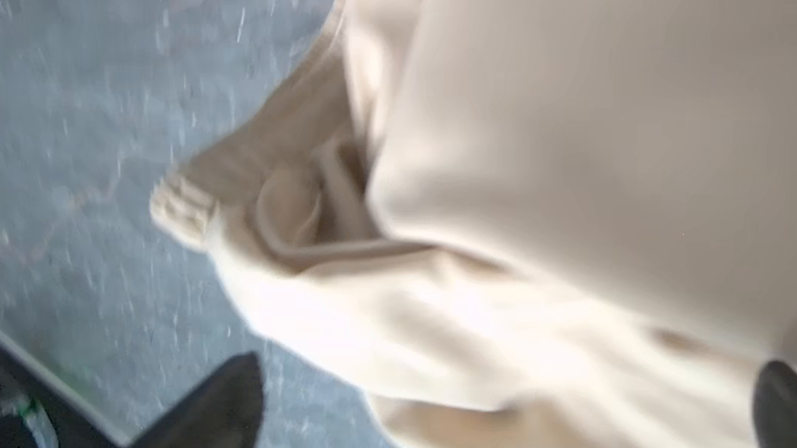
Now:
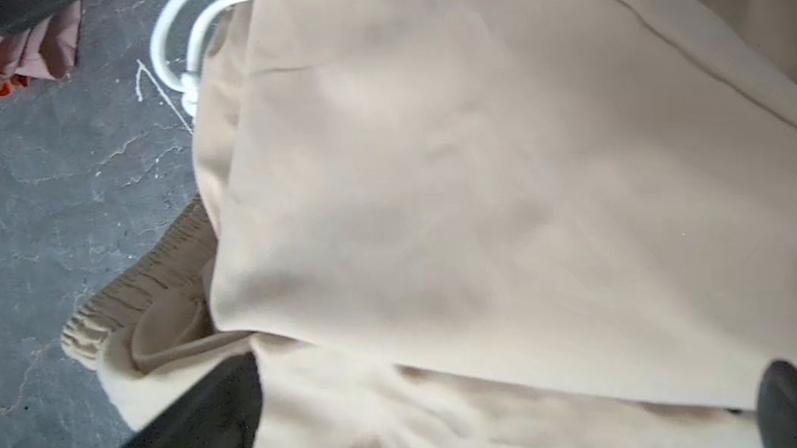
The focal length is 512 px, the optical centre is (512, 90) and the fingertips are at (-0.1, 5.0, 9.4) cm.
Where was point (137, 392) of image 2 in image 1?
[283, 291]
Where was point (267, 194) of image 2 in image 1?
[467, 76]
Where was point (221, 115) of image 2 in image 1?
out of view
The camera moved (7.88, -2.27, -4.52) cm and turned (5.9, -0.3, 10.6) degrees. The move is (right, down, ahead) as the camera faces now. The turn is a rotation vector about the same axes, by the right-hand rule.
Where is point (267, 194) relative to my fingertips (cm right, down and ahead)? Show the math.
Match in image 1: (467, 76)
Lens distortion: small
Without the rotation = (467, 76) rotated by (-5.9, 0.3, -10.6) degrees = (473, 137)
Disparity in x = 473 − 267 = 206 px
Pixels from centre = 473 − 512 = -39 px
Depth = (focal length × move right − pixels from centre × move ahead) / disparity = (512 × 7.88 − (-39) × (-4.52)) / 206 = (4034.56 − 176.28) / 206 = 3858.28 / 206 = 18.7 cm
Right of the camera ≈ -8.9 cm
Down from the camera ≈ 3.6 cm
Offset = (right, down, depth) − fingertips = (-8.9, 3.6, 18.7) − (-0.1, 5.0, 9.4) = (-8.8, -1.4, 9.3) cm
Would closing now pinch that exact spot? no
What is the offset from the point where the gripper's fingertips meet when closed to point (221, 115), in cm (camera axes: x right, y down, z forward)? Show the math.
Match in image 1: out of view, so can't triangulate
Depth by eye ≈ 21.5 cm
Right of the camera = (x − centre x) × depth / focal length = (221 − 512) × 21.5 / 512 = -12.2 cm
Down from the camera = (y − centre y) × depth / focal length = (115 − 90) × 21.5 / 512 = 1.0 cm
Offset = (right, down, depth) − fingertips = (-12.2, 1.0, 21.5) − (-0.1, 5.0, 9.4) = (-12.1, -4.0, 12.1) cm
Would closing now pinch that exact spot? no
